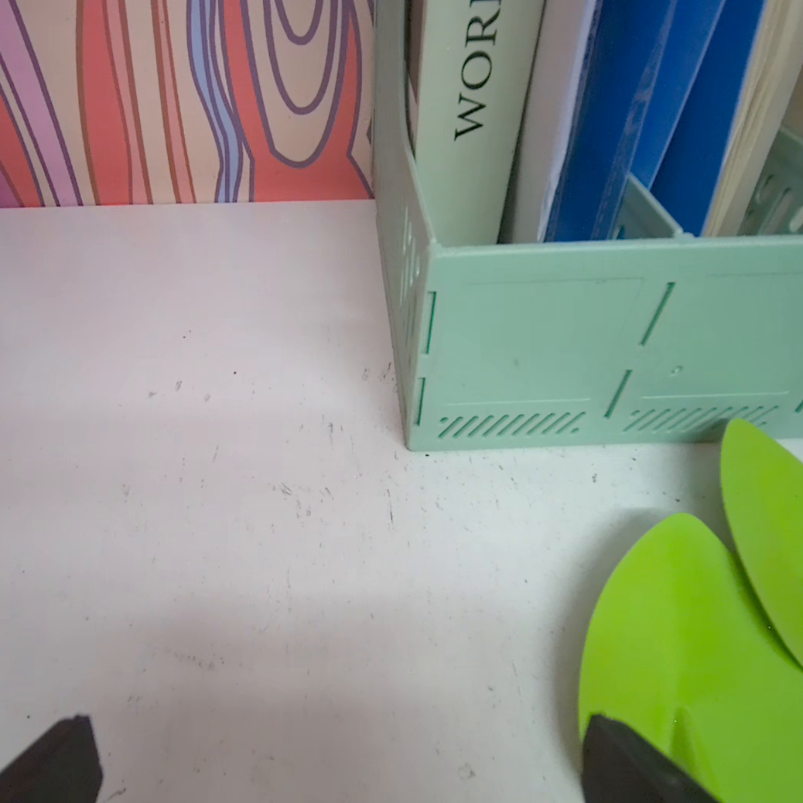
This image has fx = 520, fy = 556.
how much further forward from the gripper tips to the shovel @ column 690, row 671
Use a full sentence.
The fingertips would draw level with the shovel @ column 690, row 671 after a forward move of 5.6 centimetres.

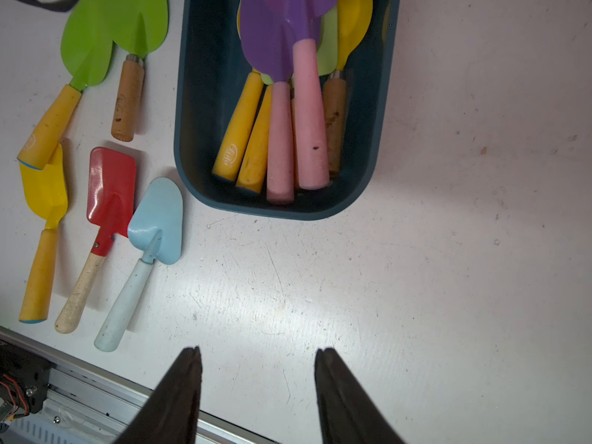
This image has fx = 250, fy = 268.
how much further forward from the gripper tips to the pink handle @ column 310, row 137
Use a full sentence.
The fingertips would draw level with the pink handle @ column 310, row 137 after a forward move of 14.1 centimetres.

